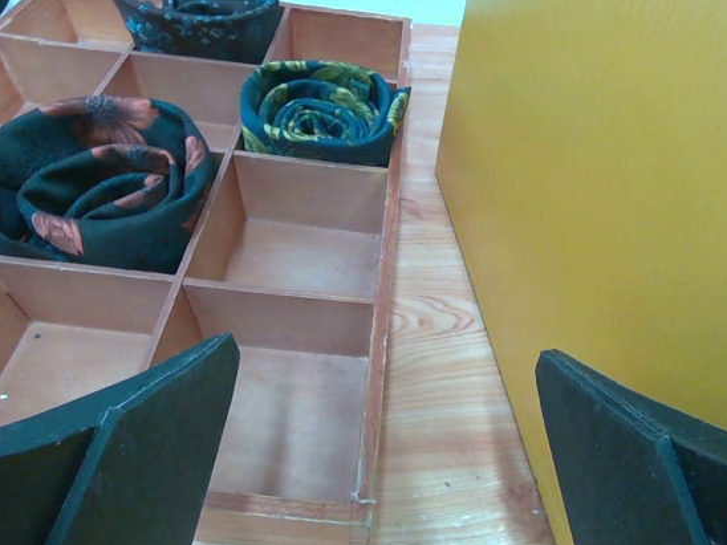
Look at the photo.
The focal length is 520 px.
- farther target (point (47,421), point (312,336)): Point (312,336).
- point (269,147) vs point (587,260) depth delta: 108 millimeters.
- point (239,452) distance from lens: 219 millimeters.
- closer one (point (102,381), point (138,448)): Point (138,448).
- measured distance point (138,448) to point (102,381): 163 millimeters.
